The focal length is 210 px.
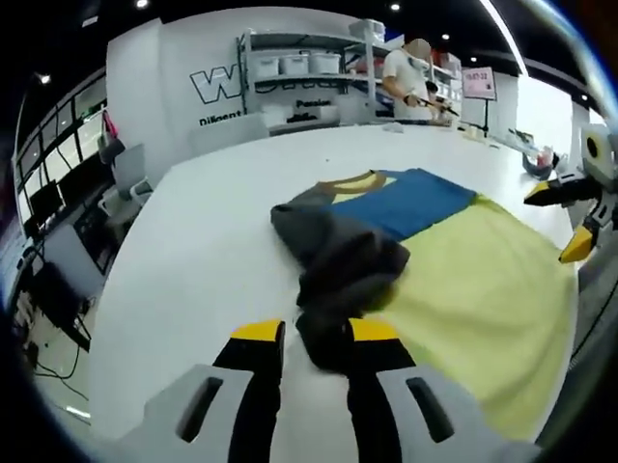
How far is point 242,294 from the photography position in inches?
6.77

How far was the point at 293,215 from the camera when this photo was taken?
0.722 feet

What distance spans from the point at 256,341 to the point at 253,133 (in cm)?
112.5

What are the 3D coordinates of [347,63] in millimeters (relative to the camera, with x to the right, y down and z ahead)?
(520, -2599, 2349)

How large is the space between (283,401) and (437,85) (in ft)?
14.78

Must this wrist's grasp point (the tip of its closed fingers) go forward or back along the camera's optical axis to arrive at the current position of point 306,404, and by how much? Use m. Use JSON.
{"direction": "back", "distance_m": 0.031}

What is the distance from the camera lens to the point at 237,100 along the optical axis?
2017 millimetres

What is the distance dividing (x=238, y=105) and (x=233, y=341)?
2693 millimetres

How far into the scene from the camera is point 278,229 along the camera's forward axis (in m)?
0.22

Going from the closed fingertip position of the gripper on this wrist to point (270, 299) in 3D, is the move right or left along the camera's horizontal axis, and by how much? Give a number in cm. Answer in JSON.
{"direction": "left", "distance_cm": 3.4}

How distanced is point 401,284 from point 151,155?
2641 millimetres

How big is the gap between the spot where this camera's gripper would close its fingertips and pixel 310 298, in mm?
20

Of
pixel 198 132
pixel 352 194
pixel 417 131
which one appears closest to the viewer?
pixel 352 194

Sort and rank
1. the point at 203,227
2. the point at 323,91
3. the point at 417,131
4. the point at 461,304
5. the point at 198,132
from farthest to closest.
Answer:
1. the point at 323,91
2. the point at 417,131
3. the point at 198,132
4. the point at 203,227
5. the point at 461,304

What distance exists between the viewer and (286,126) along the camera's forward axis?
1.88 m

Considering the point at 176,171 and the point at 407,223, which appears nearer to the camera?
the point at 407,223

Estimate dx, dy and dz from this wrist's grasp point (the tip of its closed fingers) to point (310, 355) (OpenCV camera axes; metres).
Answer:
(0.000, 0.034, -0.004)

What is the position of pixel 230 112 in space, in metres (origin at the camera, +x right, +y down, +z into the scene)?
(-1.019, -1.455, 2.057)

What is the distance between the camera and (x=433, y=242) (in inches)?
8.04

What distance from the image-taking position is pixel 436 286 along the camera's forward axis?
15.3 centimetres

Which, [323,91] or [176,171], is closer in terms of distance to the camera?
[176,171]

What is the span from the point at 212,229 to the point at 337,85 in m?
3.14

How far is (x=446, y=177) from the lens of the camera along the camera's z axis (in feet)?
1.21

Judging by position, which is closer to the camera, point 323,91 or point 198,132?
point 198,132

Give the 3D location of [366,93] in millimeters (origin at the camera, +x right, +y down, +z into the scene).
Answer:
(845, -2205, 2656)

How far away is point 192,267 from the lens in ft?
0.67

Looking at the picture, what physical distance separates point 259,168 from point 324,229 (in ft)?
1.22
